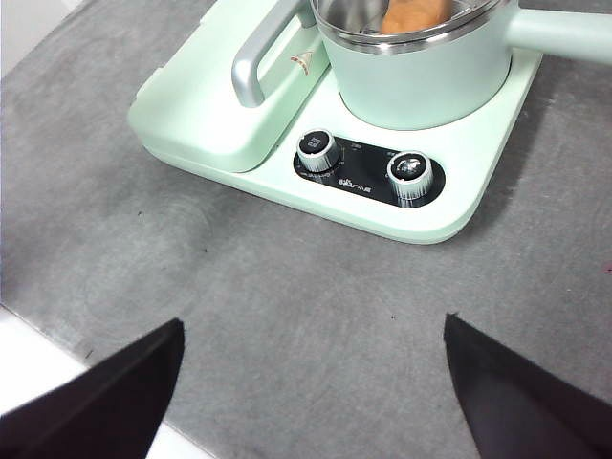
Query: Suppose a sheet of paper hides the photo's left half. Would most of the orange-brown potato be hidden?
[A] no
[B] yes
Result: [A]
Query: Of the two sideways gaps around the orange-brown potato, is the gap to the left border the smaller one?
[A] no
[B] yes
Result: [A]
